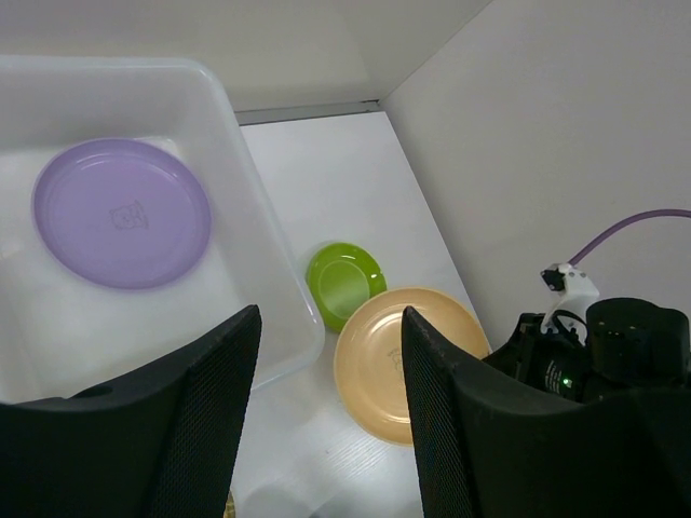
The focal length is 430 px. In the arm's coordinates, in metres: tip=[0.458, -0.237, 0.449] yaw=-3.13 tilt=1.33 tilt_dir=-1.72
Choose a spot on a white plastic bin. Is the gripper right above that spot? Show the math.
White plastic bin: at (72, 334)
Where the gripper would land: (133, 399)
Gap right in the image: about -0.074 m
Gap up in the image: about 0.065 m
Image right, in the arm's axes = (cos(yaw), sin(yaw)) = (cos(-3.13), sin(-3.13)) = (-1.000, -0.012)
Image up, in the arm's axes = (-sin(yaw), cos(yaw)) = (0.012, -1.000)
Move = gap right * image right + gap up * image up = -0.074 * (-1.000, -0.012) + 0.065 * (0.012, -1.000) = (0.075, -0.064) m
Goal = tip + move = (0.458, -0.237) + (0.075, -0.064) = (0.533, -0.301) m
Distance to move = sqrt(0.075^2 + (-0.064)^2) = 0.099 m
Lined up (within 0.02 m)? 0.099 >= 0.02, so no
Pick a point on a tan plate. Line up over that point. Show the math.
Tan plate: at (368, 362)
Where the gripper would land: (133, 399)
Gap right in the image: about 0.258 m
Gap up in the image: about 0.055 m
Image right, in the arm's axes = (cos(yaw), sin(yaw)) = (cos(-3.13), sin(-3.13)) = (-1.000, -0.012)
Image up, in the arm's axes = (-sin(yaw), cos(yaw)) = (0.012, -1.000)
Move = gap right * image right + gap up * image up = 0.258 * (-1.000, -0.012) + 0.055 * (0.012, -1.000) = (-0.257, -0.058) m
Goal = tip + move = (0.458, -0.237) + (-0.257, -0.058) = (0.201, -0.295) m
Distance to move = sqrt((-0.257)^2 + (-0.058)^2) = 0.263 m
Lined up to begin with (within 0.02 m)? 0.263 >= 0.02, so no
